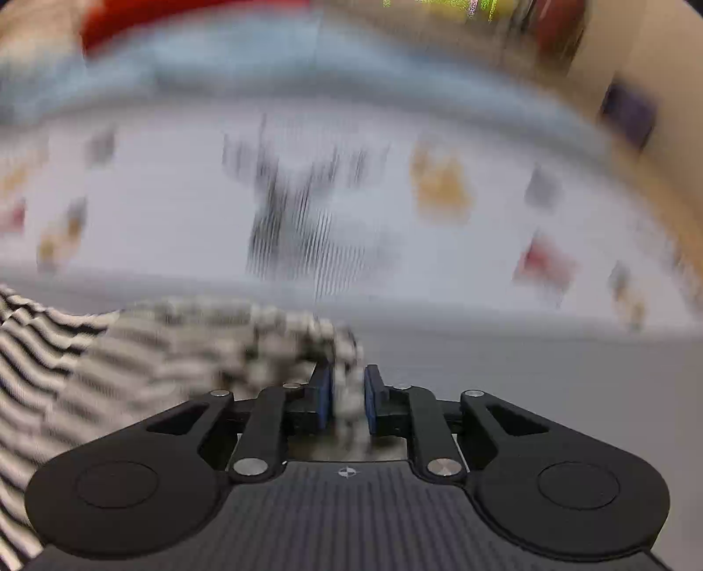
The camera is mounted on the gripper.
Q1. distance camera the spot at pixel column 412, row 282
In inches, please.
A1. The depth of the spot at pixel column 412, row 282 is 9 inches.

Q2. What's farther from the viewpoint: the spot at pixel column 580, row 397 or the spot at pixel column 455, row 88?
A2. Of the pair the spot at pixel column 580, row 397 and the spot at pixel column 455, row 88, the one farther out is the spot at pixel column 455, row 88.

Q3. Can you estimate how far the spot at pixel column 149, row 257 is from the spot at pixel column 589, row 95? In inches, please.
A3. Measured point to point, the spot at pixel column 589, row 95 and the spot at pixel column 149, row 257 are 54 inches apart.

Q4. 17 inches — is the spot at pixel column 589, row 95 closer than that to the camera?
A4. No.

